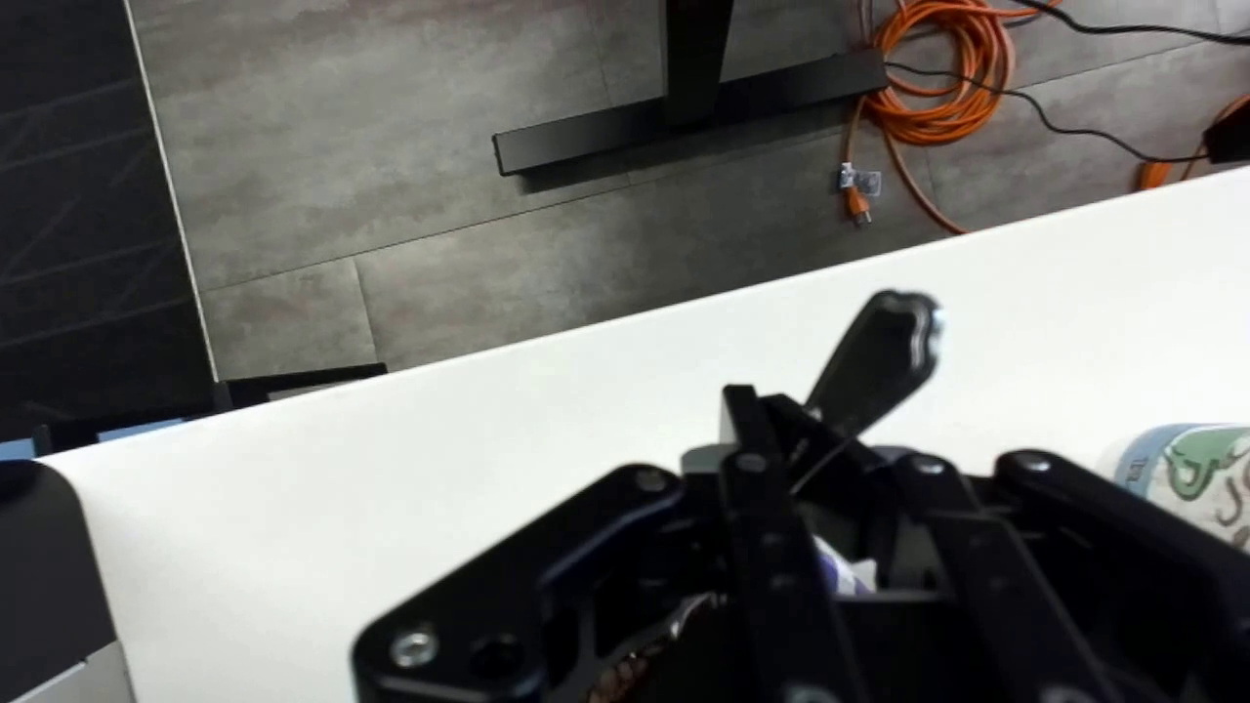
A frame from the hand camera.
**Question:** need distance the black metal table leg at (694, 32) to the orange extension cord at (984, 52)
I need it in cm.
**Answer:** 62.4cm

